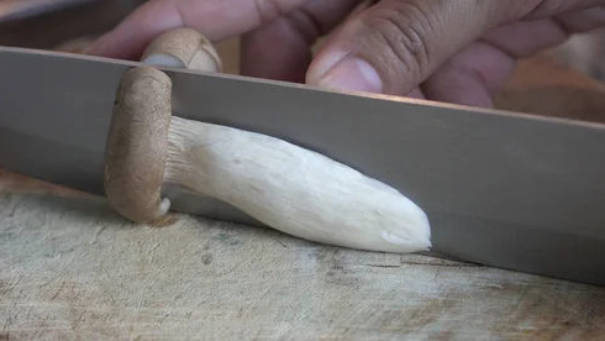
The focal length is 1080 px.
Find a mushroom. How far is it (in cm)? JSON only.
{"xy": [245, 173], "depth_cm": 27.6}
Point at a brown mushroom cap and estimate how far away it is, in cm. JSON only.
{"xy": [138, 145], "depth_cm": 26.7}
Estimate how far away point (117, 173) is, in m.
0.270
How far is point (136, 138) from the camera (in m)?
0.267
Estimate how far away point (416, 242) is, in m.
0.271
